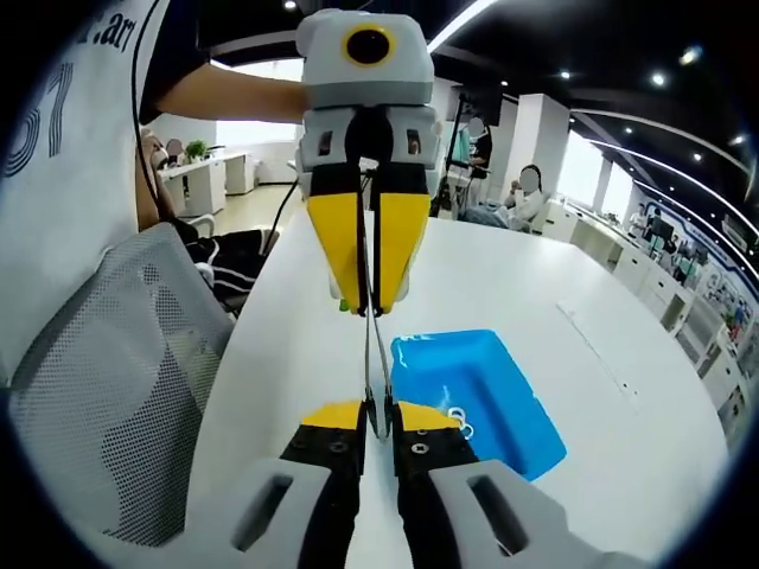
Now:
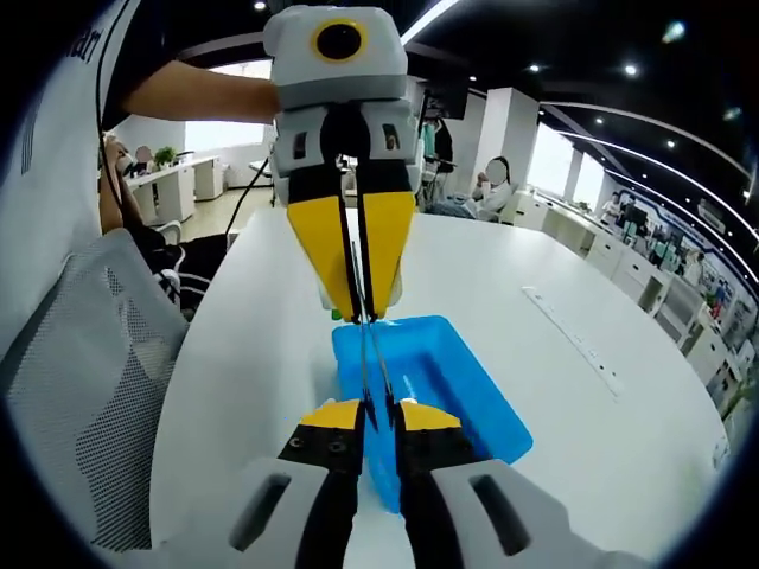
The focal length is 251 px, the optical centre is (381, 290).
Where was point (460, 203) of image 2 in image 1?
[493, 210]
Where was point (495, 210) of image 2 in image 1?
[526, 219]
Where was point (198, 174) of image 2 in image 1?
[229, 169]
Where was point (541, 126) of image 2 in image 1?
[571, 134]
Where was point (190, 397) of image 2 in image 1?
[238, 400]
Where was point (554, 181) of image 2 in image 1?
[584, 191]
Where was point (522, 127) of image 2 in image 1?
[553, 134]
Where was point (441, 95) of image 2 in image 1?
[475, 100]
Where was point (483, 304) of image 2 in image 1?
[522, 317]
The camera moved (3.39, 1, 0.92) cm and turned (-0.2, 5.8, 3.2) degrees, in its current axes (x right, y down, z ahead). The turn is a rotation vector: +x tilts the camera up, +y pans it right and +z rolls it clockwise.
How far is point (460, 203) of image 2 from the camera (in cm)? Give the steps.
In image 1: (493, 210)
Lens distortion: too large to triangulate
Depth ≈ 218.3 cm
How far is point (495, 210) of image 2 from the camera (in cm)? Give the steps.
In image 1: (526, 219)
Lens distortion: too large to triangulate
Depth ≈ 201.6 cm
